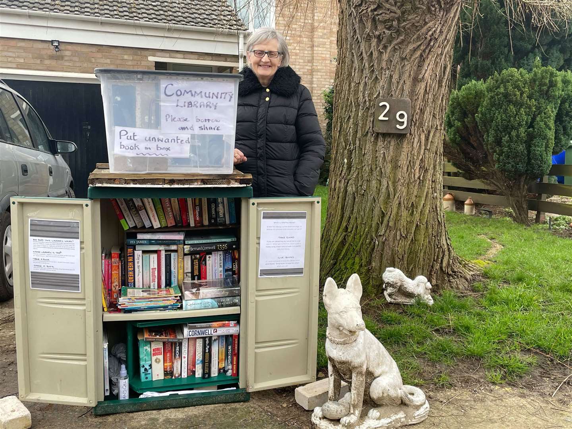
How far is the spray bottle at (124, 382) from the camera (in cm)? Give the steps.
Edges: (123, 364), (123, 399)
Real span ~ 21.1 cm
Span in pixels = 399 - 364 = 35 px
Focal length ~ 490 px
Distance from the camera = focal length * real span / span in pixels = 490 * 21.1 / 35 = 295.4 cm
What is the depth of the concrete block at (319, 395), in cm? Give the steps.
Edges: (296, 401), (347, 384)
Real span ~ 31.7 cm
Span in pixels = sqrt((347 - 296)**2 + (401 - 384)**2) = 54 px
Distance from the camera = focal length * real span / span in pixels = 490 * 31.7 / 54 = 287.6 cm
